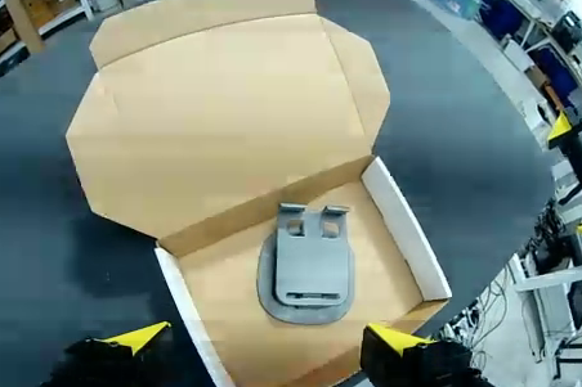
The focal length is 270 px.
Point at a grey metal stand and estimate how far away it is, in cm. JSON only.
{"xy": [305, 269], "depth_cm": 20.5}
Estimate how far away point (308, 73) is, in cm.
18.6
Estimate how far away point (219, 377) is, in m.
0.170
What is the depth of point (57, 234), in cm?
21.5
